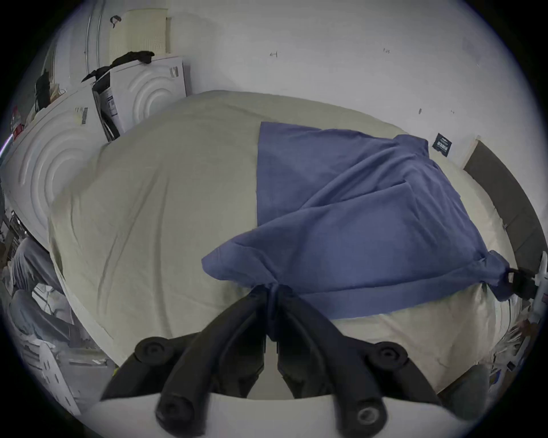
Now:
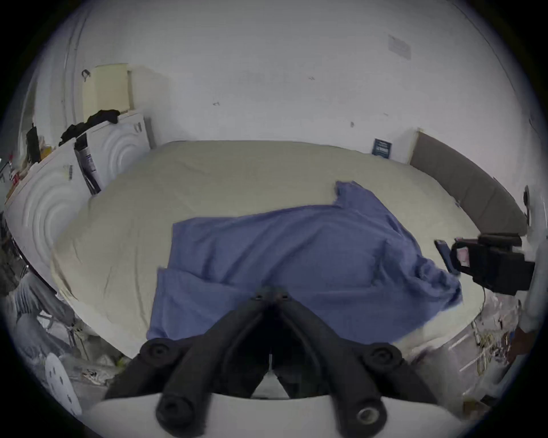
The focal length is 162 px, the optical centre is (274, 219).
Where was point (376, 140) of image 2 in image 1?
[439, 135]
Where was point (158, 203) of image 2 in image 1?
[203, 147]
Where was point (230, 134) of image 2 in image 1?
[285, 90]
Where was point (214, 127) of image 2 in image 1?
[267, 79]
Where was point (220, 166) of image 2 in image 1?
[288, 117]
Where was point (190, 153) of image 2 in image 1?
[241, 100]
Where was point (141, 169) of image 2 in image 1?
[176, 112]
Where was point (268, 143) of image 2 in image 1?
[333, 107]
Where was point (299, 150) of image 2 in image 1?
[371, 122]
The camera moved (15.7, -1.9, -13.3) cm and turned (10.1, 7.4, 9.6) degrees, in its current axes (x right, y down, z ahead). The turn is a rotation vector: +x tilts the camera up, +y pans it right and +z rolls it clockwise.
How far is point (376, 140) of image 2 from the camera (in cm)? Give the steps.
In image 1: (439, 135)
Lens distortion: too large to triangulate
Depth by eye ≈ 99.8 cm
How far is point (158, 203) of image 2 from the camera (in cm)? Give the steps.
In image 1: (203, 147)
Lens distortion: too large to triangulate
Depth by eye ≈ 41.5 cm
